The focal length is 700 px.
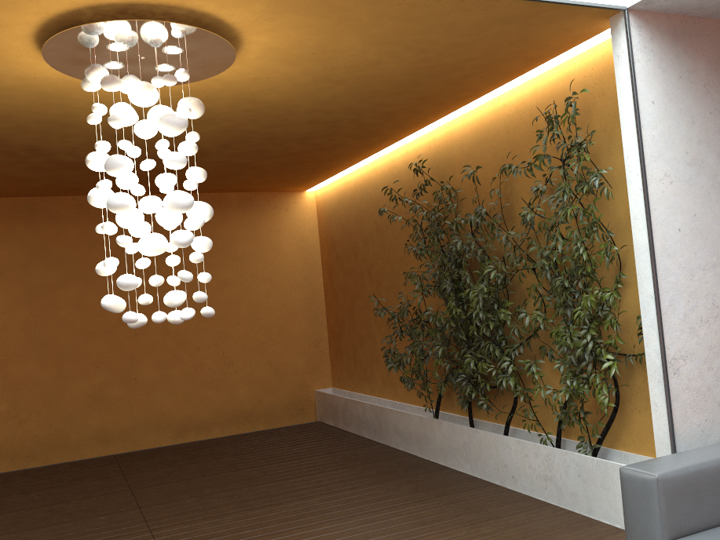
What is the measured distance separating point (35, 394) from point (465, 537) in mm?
5447

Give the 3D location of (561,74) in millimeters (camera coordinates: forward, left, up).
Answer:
(4767, -1377, 1331)

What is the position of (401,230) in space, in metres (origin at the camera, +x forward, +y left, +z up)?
(7.05, -0.42, 0.40)

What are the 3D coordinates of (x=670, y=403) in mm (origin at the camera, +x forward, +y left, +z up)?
(3800, -1684, -723)

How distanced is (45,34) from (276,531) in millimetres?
3347

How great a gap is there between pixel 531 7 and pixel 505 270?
5.80 feet

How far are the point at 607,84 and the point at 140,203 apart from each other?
9.61 feet

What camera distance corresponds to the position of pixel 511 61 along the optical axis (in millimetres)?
4632

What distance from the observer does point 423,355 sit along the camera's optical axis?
18.9 ft

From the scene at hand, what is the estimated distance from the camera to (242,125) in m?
5.59

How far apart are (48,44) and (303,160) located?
152 inches

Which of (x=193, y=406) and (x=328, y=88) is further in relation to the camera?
(x=193, y=406)

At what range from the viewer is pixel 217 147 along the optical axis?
247 inches

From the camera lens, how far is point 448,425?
5960mm

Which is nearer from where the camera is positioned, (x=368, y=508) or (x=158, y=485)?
(x=368, y=508)

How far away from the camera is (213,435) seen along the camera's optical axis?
844 cm

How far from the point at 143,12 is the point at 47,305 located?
5.33m

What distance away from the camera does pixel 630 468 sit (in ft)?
10.3

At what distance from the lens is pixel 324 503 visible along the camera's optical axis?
524 centimetres

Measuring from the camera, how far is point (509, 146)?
5.35 m

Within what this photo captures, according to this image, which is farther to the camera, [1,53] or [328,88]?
[328,88]

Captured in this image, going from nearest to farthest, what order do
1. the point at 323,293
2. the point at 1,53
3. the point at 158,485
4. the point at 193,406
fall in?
1. the point at 1,53
2. the point at 158,485
3. the point at 193,406
4. the point at 323,293

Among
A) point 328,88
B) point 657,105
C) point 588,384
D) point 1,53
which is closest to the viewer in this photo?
point 1,53
